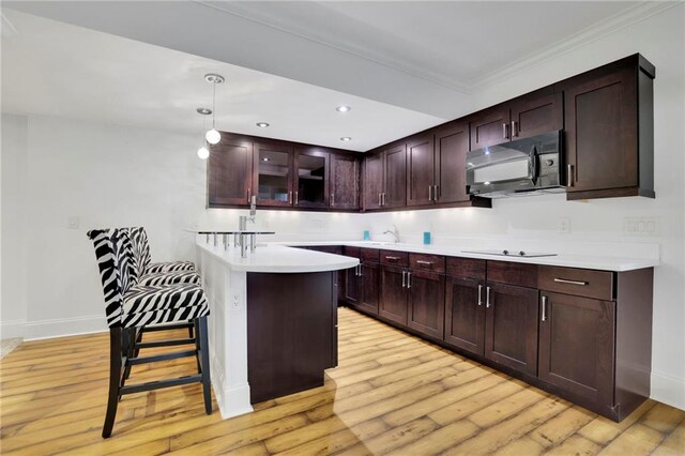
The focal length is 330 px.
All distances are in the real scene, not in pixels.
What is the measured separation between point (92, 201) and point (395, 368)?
3550 millimetres

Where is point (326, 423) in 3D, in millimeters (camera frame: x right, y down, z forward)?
(-88, 1106, 1848)

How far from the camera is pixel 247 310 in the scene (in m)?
2.00

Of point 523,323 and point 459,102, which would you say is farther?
point 459,102

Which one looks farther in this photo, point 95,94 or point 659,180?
point 95,94

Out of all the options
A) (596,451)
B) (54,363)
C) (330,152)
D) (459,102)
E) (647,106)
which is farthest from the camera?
(330,152)

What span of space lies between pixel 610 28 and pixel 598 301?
200 centimetres

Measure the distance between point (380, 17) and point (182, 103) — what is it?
1.89 metres

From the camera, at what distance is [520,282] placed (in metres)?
2.33

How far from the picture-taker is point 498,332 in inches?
97.3

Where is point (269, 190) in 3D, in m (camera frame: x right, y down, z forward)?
(-0.97, -0.50, 4.31)

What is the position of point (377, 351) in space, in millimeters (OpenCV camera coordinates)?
(312, 1107, 2922)

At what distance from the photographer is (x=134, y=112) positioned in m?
3.23

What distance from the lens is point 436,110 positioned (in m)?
3.27

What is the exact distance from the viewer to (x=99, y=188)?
3.56m

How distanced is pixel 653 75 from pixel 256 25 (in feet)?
9.08

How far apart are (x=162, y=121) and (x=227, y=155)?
0.78 metres

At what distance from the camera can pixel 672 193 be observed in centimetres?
213

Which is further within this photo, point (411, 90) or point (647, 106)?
point (411, 90)

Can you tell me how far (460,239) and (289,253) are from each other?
2067 millimetres

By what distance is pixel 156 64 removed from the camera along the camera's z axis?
2307 millimetres

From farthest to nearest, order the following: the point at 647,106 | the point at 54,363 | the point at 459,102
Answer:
the point at 459,102, the point at 54,363, the point at 647,106

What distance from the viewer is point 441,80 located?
128 inches
